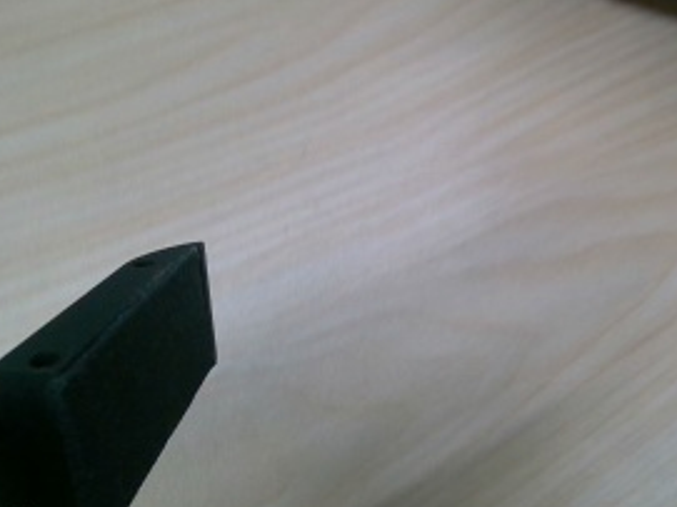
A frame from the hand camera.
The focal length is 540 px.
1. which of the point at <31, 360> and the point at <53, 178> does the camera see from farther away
the point at <53, 178>
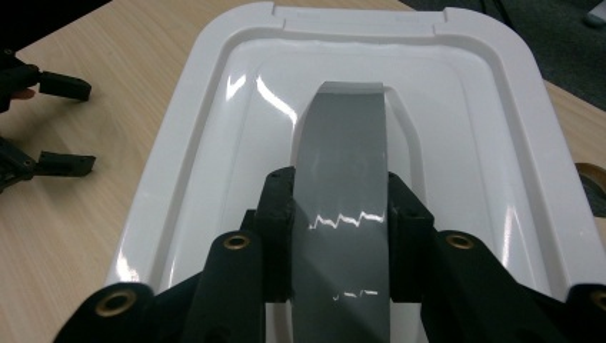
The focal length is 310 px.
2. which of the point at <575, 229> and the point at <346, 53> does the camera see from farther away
the point at <346, 53>
